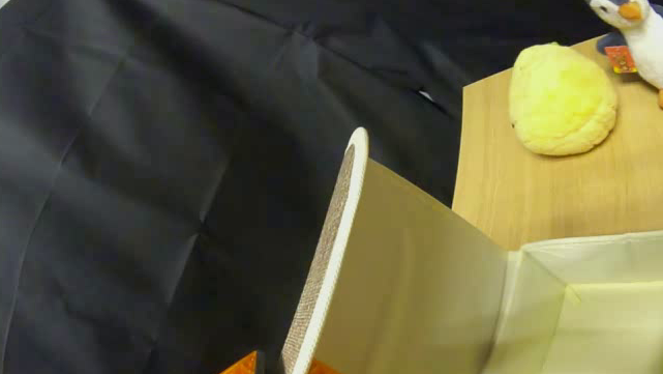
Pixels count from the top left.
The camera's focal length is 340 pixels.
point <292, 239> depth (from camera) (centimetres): 81.4
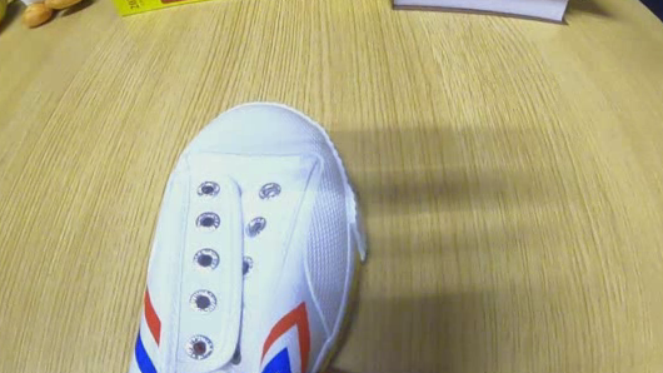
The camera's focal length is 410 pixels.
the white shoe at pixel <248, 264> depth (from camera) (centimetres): 14.2
